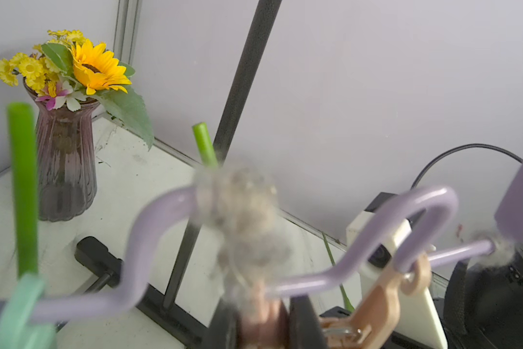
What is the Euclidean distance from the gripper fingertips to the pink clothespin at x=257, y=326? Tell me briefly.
About 1.3 cm from the pink clothespin at x=257, y=326.
